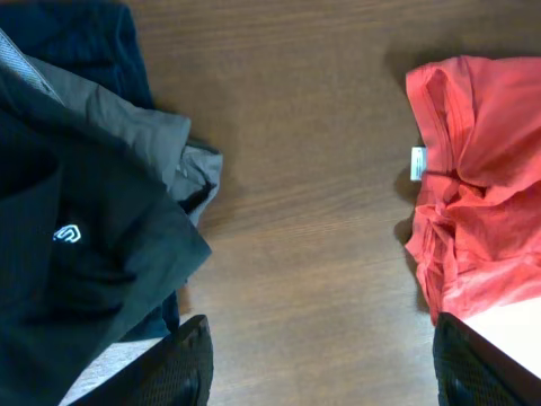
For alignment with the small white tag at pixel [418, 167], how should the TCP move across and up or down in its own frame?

Right: 0.094 m, down: 0.059 m.

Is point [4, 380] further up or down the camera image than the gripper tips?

Down.

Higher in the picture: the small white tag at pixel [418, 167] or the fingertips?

The small white tag at pixel [418, 167].

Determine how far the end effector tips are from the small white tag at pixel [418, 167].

0.301 m.

